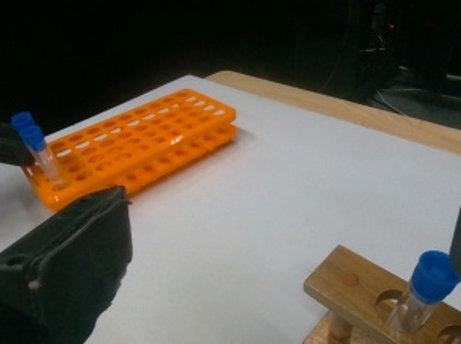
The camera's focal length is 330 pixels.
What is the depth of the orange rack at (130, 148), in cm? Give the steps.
True span ≈ 24.2 cm
Edge pixels: (35, 191), (234, 110)
Apparent span = sqrt((234 - 35)^2 + (191 - 110)^2) = 215 px
Distance = focal length * true span / apparent span = 330 * 24.2 / 215 = 37.1 cm
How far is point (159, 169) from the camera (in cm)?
38.7
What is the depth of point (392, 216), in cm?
32.2
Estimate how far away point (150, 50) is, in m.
1.271
